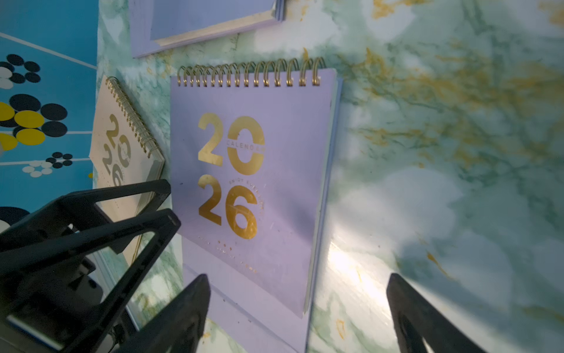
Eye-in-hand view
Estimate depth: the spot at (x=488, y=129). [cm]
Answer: Roughly 8.0 cm.
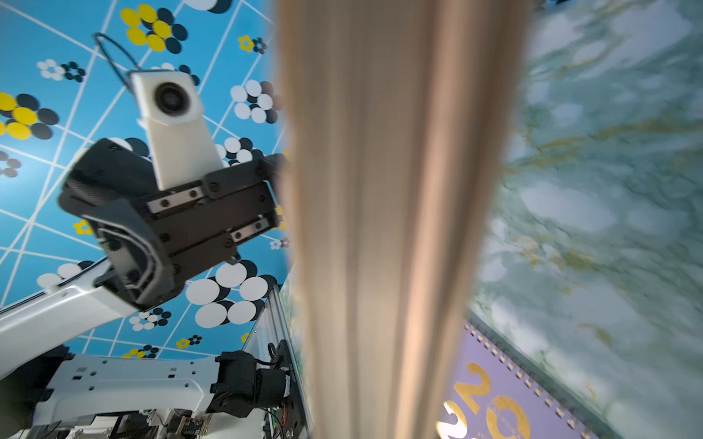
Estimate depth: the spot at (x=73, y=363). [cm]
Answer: Roughly 34.0 cm.
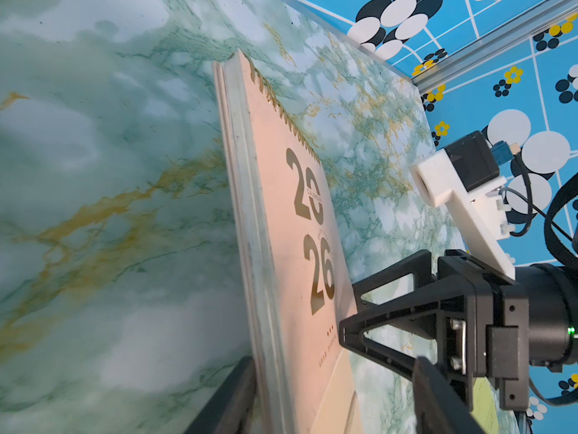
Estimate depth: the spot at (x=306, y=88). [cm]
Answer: Roughly 28.8 cm.
